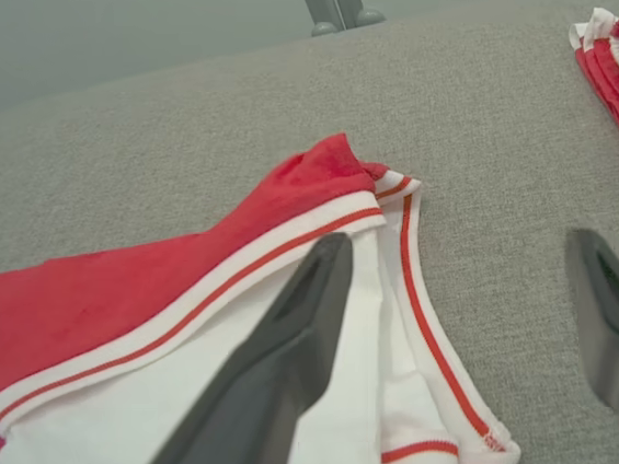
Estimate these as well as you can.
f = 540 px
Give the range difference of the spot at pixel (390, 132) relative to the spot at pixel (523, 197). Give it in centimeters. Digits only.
6.2
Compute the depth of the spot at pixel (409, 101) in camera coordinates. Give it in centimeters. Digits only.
31.0
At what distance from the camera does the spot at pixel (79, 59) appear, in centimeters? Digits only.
78.2
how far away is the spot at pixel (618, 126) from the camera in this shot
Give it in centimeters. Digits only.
23.8
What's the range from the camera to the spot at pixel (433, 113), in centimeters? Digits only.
29.4
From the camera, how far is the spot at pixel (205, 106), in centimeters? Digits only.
37.8
